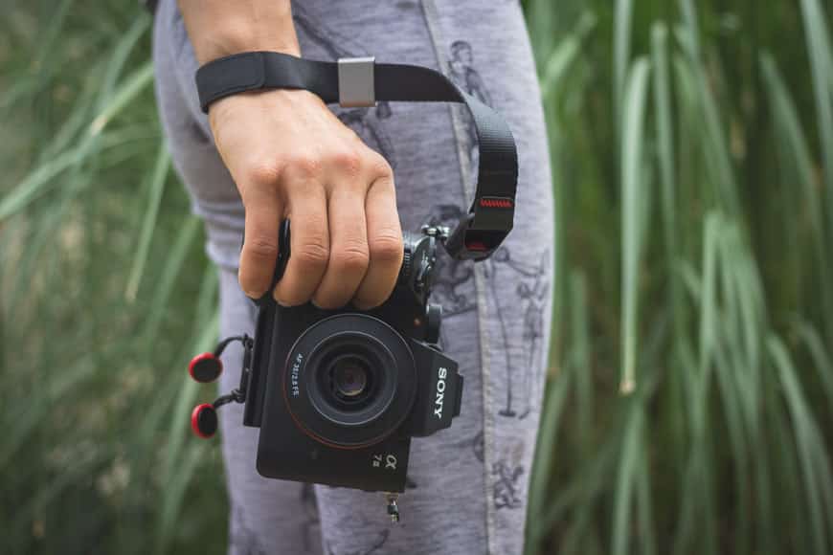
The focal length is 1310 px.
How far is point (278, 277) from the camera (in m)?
0.580
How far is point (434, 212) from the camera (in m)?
0.638
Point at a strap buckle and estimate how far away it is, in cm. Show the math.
Location: (356, 82)
Endpoints: (356, 57), (357, 107)
Size in the image = sqrt((357 - 356)^2 + (107 - 57)^2) = 50 px
Physical size: about 2.3 cm
Distance from the camera = focal length * physical size / size in the image = 1310 * 2.3 / 50 = 60.3 cm
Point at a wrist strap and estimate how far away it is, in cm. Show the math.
Location: (389, 89)
Endpoints: (222, 57), (515, 187)
Size in the image = sqrt((515 - 222)^2 + (187 - 57)^2) = 321 px
Physical size: about 14.7 cm
Distance from the camera = focal length * physical size / size in the image = 1310 * 14.7 / 321 = 60.0 cm
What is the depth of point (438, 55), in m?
0.632
